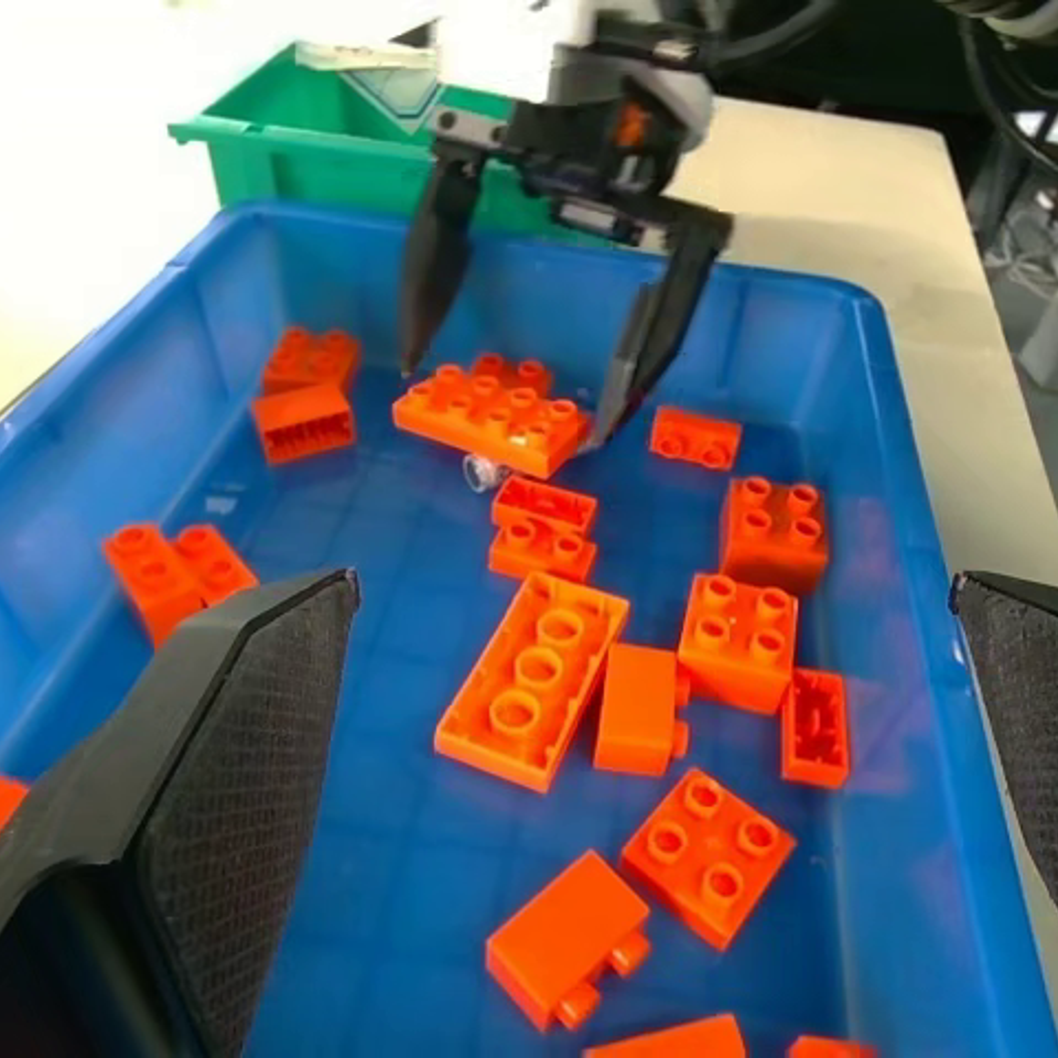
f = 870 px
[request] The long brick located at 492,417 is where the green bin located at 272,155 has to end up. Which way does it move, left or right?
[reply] right
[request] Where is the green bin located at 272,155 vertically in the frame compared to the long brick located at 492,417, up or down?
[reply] up
